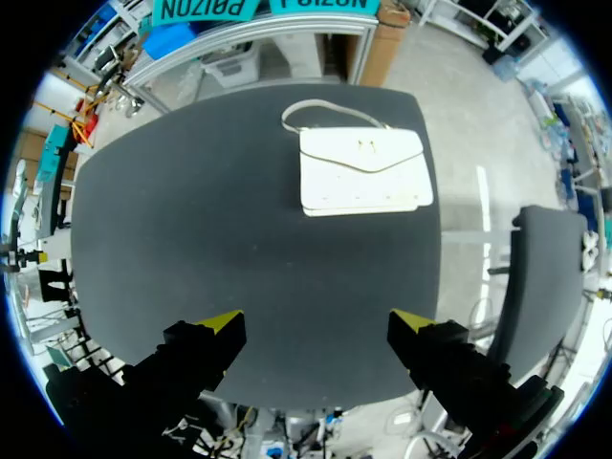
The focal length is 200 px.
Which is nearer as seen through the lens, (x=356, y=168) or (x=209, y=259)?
(x=356, y=168)

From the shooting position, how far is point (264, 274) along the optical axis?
32.7cm

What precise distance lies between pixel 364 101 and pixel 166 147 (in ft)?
1.416

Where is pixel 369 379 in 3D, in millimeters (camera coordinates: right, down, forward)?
(108, 287, 328)

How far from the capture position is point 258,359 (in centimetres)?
32.8

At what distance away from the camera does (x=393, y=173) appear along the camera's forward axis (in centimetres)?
26.7

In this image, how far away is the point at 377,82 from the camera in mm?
759

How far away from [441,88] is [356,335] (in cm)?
175.9

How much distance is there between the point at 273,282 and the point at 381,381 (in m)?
0.302

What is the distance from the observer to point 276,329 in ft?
1.076

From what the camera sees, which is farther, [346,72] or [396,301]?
[346,72]

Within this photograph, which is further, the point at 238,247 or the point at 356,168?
the point at 238,247

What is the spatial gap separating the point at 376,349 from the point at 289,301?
0.188 meters

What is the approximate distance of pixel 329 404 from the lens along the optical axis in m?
0.328

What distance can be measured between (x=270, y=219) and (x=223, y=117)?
241 mm

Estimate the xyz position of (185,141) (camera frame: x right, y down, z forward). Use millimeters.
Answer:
(-276, -203, 326)

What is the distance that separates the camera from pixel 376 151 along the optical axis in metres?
0.266

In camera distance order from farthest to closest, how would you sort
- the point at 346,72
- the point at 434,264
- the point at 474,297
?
the point at 474,297, the point at 346,72, the point at 434,264

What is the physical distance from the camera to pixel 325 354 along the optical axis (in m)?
0.328

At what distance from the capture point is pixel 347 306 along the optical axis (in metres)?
0.327

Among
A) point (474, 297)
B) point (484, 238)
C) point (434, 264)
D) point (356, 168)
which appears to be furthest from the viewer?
point (474, 297)

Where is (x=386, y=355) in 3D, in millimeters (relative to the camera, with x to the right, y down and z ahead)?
(136, 227, 328)

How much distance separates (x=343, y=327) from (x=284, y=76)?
4.378 ft
